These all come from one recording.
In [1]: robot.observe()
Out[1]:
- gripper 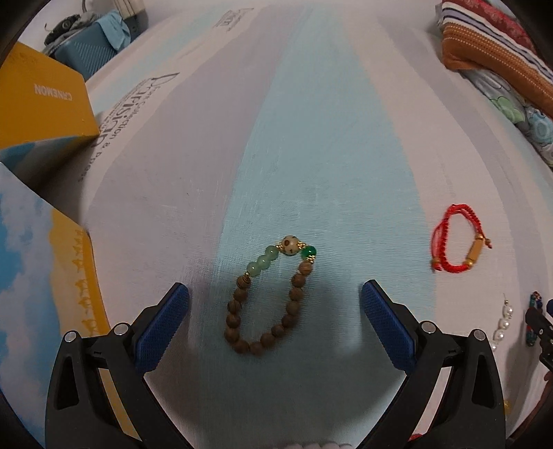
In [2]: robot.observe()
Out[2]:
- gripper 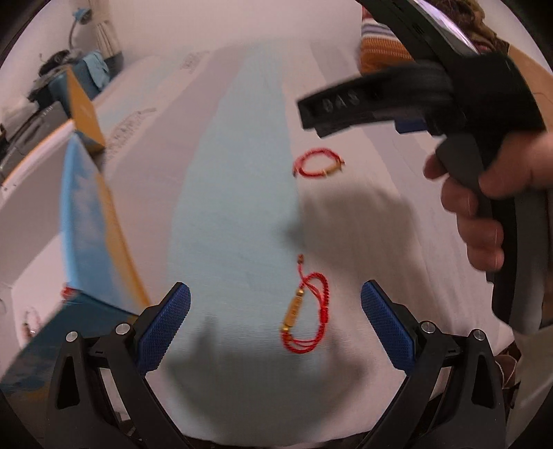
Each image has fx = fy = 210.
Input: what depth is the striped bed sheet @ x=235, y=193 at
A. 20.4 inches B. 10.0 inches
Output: B
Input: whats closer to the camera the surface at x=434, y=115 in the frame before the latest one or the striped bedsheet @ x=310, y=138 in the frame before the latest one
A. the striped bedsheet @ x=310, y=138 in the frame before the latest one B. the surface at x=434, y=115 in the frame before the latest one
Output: A
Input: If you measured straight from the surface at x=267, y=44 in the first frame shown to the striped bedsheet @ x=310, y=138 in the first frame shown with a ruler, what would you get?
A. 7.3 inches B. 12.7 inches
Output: B
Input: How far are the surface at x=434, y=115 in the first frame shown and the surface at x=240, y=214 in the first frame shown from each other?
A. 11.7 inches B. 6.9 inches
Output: A
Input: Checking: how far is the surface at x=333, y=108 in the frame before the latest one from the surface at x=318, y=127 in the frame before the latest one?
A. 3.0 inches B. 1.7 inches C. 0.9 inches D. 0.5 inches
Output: B
